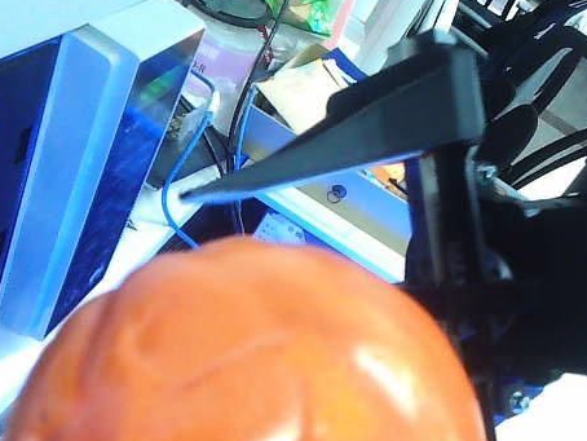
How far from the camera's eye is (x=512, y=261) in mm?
187

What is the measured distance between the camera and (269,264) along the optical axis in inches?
3.37

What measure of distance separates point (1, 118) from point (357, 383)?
25.1 centimetres

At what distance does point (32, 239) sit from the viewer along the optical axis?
350 mm

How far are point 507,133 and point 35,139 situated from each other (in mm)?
1218

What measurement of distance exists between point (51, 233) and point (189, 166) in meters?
0.283

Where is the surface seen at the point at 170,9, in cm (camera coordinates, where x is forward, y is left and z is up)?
(32.4, 6.8, 11.6)

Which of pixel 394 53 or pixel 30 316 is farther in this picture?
pixel 30 316

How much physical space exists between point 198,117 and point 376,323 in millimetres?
503

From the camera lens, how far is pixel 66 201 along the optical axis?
0.328 metres

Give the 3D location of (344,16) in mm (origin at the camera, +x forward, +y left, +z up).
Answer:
(909, -80, 318)

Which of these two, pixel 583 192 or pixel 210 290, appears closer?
pixel 210 290

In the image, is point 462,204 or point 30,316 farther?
point 30,316

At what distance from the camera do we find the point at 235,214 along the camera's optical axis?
2.274 feet

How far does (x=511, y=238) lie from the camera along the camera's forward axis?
18.5 cm

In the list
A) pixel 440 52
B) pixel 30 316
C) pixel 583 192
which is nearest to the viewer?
pixel 440 52

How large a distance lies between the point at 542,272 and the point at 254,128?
540 millimetres

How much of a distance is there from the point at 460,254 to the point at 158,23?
207mm

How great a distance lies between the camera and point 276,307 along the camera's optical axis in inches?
3.01

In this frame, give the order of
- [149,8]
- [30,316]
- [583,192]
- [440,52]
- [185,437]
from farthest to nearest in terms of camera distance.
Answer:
[30,316] → [149,8] → [583,192] → [440,52] → [185,437]

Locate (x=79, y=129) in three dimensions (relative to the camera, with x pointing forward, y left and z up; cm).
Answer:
(29.9, 10.8, 4.6)

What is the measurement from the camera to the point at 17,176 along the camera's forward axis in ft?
1.027

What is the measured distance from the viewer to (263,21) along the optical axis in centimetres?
81.5
